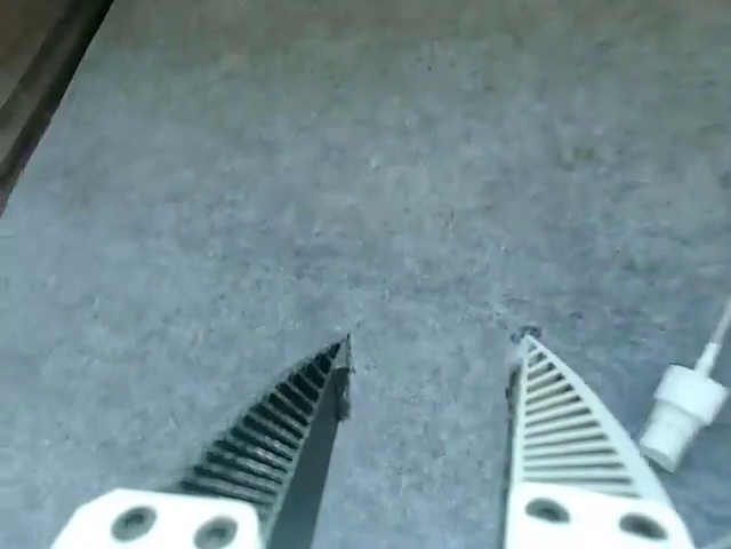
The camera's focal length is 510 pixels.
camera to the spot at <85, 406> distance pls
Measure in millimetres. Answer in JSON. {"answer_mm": 325}
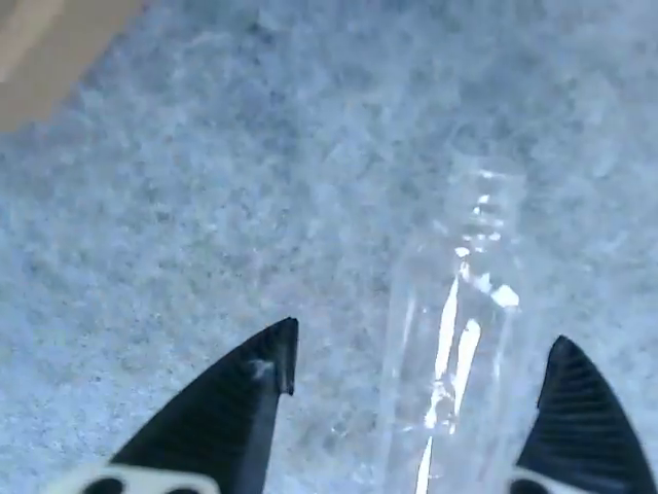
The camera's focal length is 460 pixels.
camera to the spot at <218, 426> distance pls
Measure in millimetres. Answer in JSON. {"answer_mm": 87}
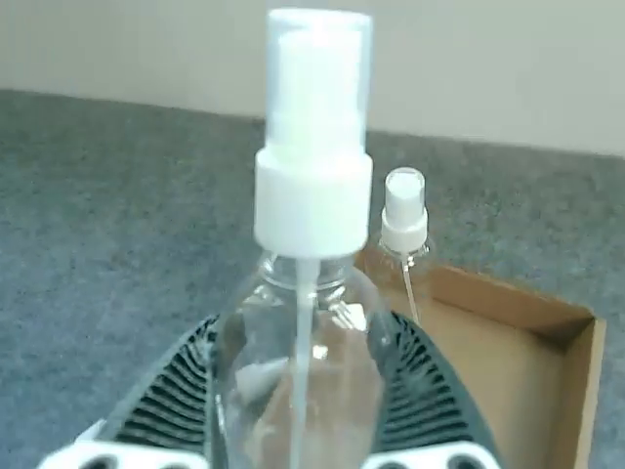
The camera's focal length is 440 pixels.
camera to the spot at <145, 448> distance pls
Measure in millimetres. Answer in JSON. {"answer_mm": 75}
